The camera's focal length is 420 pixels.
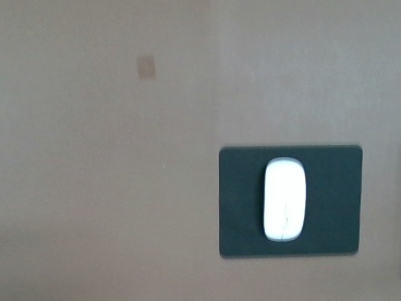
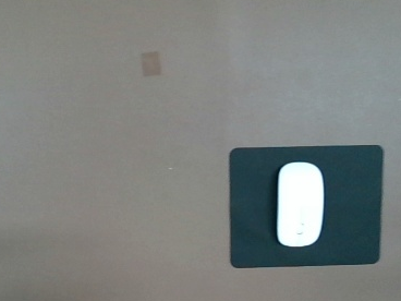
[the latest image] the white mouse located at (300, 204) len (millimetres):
113
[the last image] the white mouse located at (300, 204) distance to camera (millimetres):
561
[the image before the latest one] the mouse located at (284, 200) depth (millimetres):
604
